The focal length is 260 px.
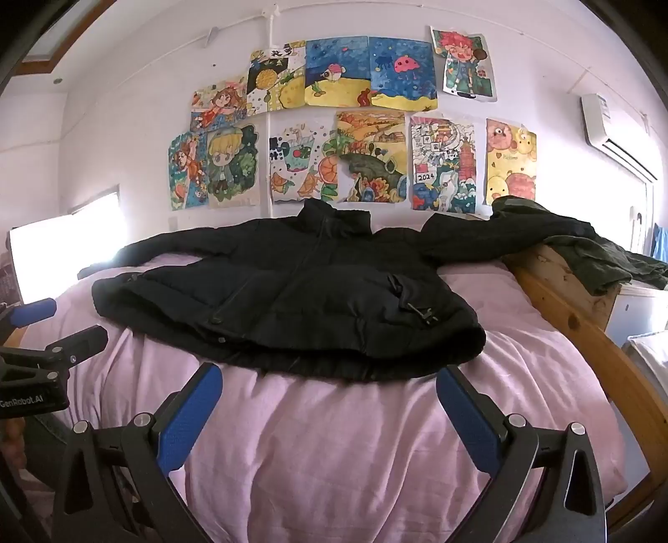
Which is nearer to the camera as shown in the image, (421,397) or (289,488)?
(289,488)

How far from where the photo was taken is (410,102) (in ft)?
2.414

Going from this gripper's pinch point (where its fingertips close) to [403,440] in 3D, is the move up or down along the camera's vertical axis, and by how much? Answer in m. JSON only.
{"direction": "down", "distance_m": 0.074}

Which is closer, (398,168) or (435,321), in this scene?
(435,321)

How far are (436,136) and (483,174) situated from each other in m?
0.237

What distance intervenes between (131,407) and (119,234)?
5.144 ft

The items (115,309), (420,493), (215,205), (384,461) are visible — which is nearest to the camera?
(420,493)

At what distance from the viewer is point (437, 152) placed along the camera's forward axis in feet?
2.649

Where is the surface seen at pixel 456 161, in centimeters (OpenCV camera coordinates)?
(48.6, -50.1, 80.7)

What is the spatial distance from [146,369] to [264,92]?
41.07 inches

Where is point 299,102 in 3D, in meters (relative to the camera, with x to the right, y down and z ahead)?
(-0.117, -0.722, 0.782)

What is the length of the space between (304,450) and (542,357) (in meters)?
0.264

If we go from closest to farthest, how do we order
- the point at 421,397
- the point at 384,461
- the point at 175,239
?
the point at 384,461 < the point at 421,397 < the point at 175,239

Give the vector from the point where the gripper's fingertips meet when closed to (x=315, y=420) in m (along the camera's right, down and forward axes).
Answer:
(-0.013, 0.068, 0.059)

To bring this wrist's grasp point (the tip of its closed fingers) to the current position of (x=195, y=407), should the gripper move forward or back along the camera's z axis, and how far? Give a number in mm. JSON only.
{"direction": "back", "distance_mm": 48}

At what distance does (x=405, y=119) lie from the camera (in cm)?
77.7

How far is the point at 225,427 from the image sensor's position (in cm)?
17.7

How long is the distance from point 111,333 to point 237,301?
0.198m

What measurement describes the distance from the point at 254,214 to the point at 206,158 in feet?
1.184

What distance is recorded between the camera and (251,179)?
951 mm

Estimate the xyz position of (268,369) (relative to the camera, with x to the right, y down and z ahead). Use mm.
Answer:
(-59, 76, 234)

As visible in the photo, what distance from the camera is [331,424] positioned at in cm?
18.3

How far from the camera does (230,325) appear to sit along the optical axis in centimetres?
24.8

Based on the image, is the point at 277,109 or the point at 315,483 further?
the point at 277,109

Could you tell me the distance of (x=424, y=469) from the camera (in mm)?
138

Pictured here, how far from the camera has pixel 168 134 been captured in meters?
0.899

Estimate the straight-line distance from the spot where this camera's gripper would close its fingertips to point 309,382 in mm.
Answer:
108
